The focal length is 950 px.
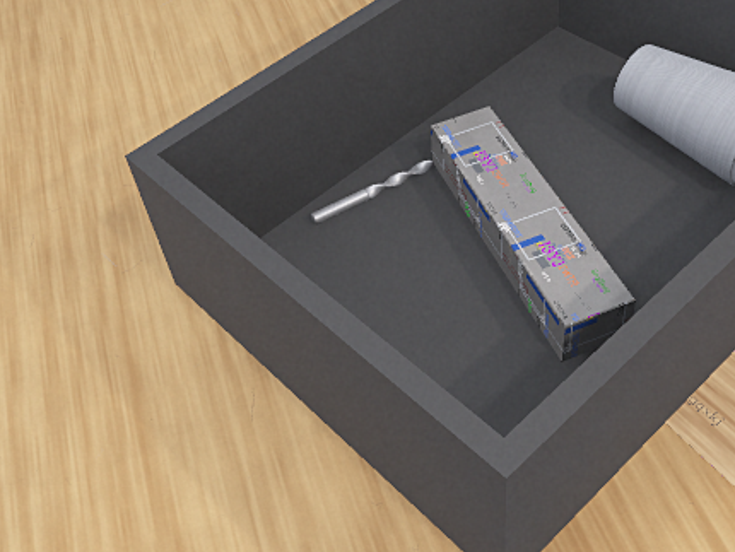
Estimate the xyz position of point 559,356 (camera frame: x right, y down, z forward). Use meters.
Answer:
(0.116, 0.048, 0.579)

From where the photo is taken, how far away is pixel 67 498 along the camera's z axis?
55.8 centimetres

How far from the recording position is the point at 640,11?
714mm

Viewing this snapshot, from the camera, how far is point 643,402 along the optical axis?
495mm

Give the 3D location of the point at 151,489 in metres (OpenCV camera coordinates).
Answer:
(-0.125, 0.123, 0.556)

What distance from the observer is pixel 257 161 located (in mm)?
625

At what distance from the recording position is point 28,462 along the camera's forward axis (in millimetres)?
576

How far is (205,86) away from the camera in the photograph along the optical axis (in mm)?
791

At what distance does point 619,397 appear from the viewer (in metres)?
0.46

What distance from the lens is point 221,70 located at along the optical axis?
80.3 centimetres

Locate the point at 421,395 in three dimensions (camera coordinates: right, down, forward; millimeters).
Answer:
(25, 54, 437)

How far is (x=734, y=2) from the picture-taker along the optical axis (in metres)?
0.65

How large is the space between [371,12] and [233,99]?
11.8 centimetres

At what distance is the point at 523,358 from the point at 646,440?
8.6 cm

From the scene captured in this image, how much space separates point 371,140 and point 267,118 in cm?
11.2
